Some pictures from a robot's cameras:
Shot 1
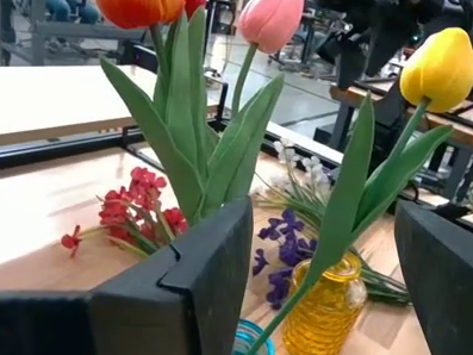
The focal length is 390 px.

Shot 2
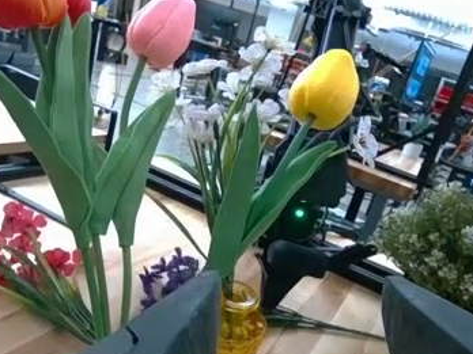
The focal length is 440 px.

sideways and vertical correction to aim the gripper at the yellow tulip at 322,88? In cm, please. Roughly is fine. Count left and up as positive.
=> [-2, 4]
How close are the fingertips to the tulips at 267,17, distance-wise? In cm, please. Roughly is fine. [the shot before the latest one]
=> 14
